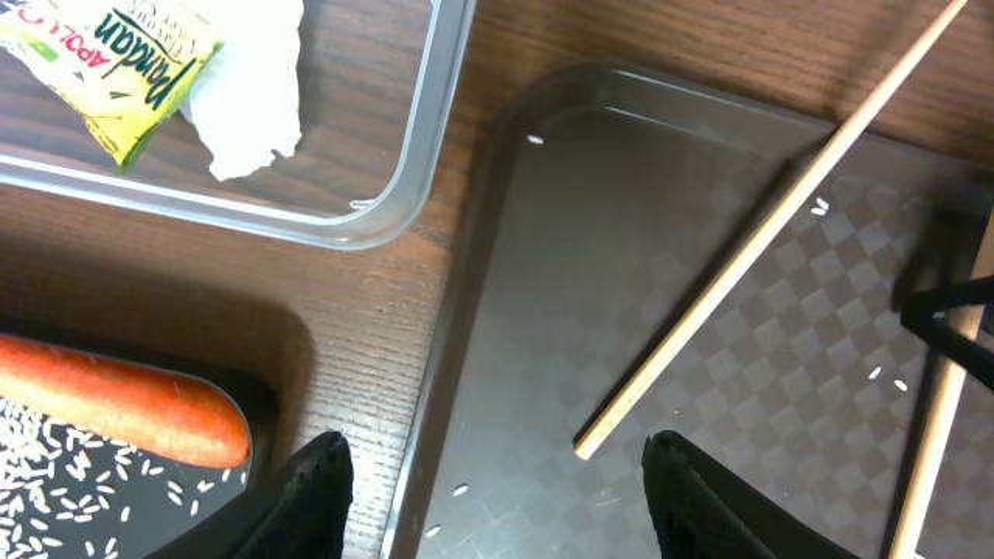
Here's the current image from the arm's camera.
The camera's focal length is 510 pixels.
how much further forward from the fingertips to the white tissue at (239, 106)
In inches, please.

4.8 inches

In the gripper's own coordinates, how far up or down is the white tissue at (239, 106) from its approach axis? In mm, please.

Up by 49 millimetres

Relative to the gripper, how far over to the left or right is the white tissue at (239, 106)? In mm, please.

Left by 95 millimetres

